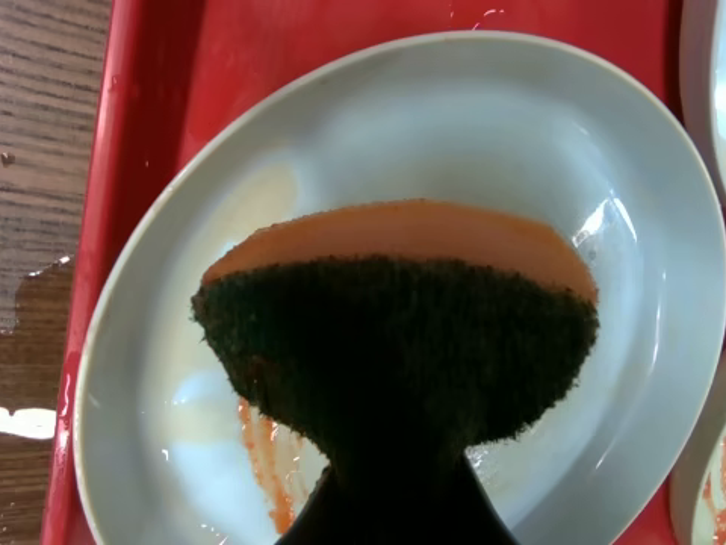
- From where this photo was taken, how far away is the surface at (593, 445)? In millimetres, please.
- approximately 180mm
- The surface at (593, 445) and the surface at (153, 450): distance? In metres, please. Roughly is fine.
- approximately 0.15m
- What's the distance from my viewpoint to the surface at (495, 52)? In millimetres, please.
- approximately 106mm
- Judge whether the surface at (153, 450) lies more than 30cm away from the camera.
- no
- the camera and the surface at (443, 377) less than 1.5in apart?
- no
